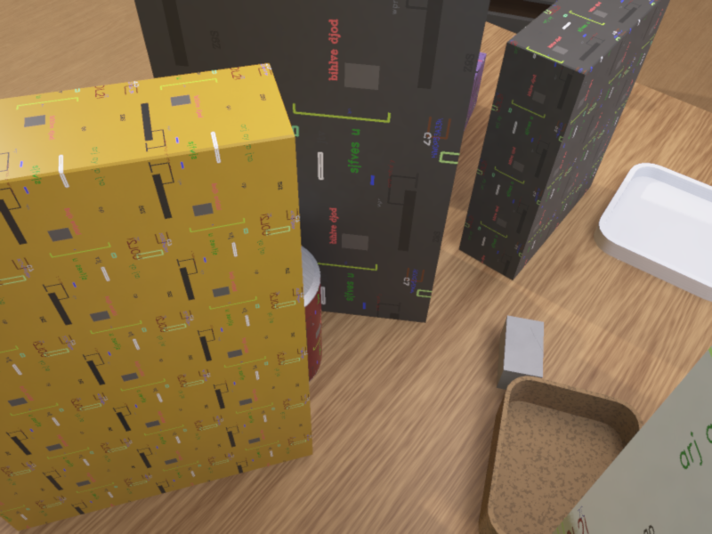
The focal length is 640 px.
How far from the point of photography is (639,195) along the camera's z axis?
25.74 inches

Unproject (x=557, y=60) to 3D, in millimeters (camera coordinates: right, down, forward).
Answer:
(134, -137, 422)

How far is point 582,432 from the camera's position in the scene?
0.48m

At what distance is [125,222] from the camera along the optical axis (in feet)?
0.82

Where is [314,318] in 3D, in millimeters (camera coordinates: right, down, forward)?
(-29, 36, 450)

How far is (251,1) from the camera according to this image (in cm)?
34.0

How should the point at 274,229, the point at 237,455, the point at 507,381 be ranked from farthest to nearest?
the point at 507,381 > the point at 237,455 > the point at 274,229

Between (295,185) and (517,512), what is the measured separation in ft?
1.01

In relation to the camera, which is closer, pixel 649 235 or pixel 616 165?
pixel 649 235

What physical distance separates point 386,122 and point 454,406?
0.23 m

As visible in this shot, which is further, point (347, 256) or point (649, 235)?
point (649, 235)

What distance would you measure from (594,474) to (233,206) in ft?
1.15

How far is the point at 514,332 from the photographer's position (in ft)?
1.68

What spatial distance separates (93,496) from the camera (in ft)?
1.38

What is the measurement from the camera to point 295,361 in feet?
1.20

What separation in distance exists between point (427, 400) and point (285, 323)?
0.679 feet

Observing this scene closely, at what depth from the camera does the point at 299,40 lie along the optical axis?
0.35 meters
